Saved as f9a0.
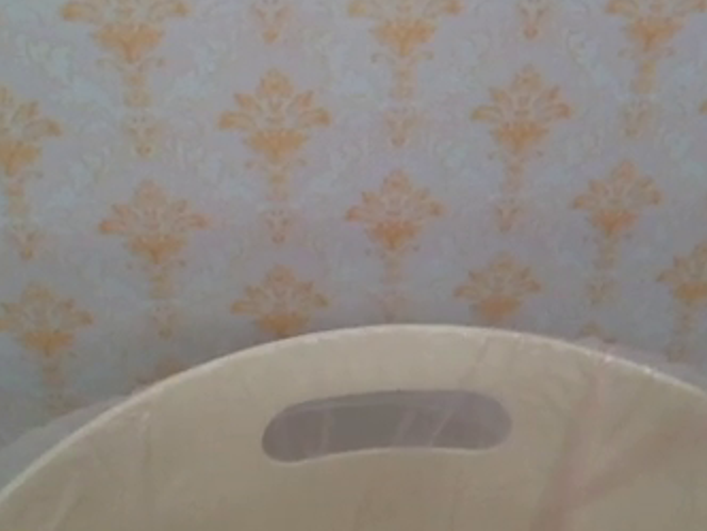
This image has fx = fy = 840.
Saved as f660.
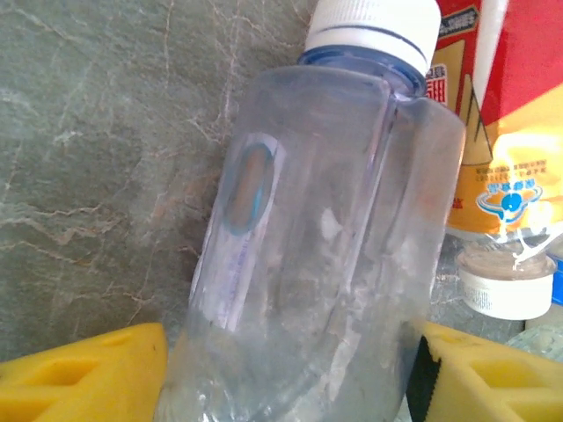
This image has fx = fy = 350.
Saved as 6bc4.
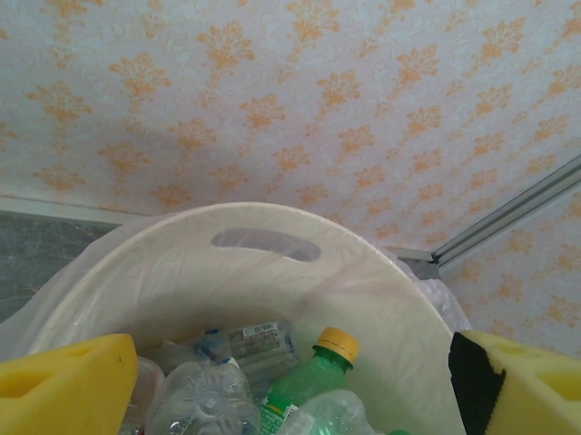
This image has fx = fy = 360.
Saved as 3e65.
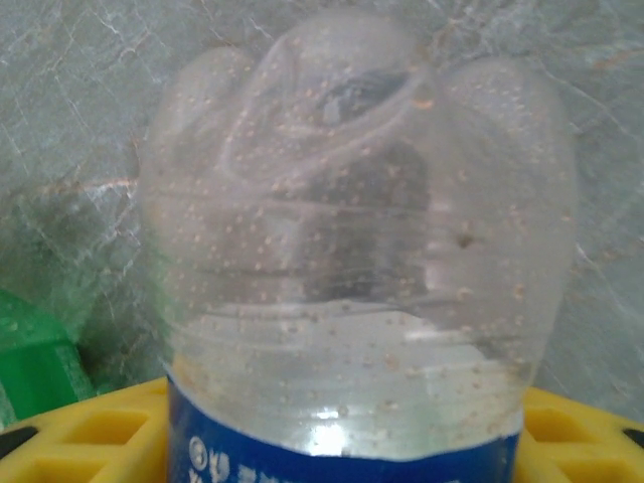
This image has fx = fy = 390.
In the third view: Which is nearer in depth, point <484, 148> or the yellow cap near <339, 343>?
The yellow cap near <339, 343>.
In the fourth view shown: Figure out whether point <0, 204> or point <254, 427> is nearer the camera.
Point <254, 427>.
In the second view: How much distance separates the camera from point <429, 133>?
~7.9 cm.
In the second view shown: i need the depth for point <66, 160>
~8.4 cm.
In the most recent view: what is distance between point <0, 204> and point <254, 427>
~13.4 cm.
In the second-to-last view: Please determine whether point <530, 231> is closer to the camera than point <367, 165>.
No.
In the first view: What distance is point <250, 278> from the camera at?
~51.6 cm.
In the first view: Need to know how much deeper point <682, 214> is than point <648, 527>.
~25.0 cm.
